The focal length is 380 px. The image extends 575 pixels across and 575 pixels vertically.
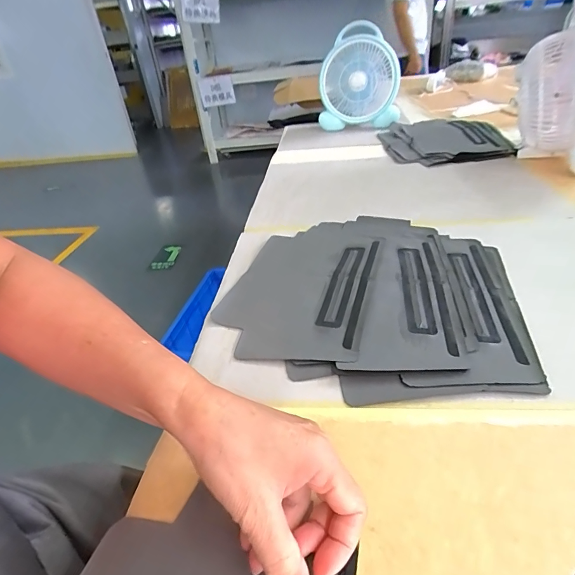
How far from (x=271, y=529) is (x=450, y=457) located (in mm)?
149

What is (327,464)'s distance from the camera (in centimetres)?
22.0

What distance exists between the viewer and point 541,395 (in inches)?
12.41

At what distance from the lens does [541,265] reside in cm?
55.1

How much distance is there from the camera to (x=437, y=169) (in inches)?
30.59

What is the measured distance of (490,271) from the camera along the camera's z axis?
0.463 m

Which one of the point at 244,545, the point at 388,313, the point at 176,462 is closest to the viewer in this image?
the point at 244,545

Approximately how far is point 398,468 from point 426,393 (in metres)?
0.075

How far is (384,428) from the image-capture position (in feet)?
0.998

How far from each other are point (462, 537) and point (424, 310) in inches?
8.60

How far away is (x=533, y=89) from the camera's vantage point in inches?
25.05

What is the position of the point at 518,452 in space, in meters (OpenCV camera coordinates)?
(0.170, 0.121, 0.278)

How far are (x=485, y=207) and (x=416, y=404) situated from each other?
0.419m

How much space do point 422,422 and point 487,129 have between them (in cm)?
81.4

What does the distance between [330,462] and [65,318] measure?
206 millimetres

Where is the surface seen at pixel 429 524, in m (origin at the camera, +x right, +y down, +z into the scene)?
(0.091, 0.153, 0.243)

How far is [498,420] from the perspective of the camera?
11.83 inches

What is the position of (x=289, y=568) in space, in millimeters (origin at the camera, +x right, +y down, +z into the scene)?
(1, 151, 203)

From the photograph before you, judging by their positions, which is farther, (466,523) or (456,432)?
(456,432)

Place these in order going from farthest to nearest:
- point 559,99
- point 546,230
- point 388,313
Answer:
point 559,99 → point 546,230 → point 388,313

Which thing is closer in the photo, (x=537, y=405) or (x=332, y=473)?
(x=332, y=473)

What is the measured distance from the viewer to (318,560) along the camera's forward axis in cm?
21.9
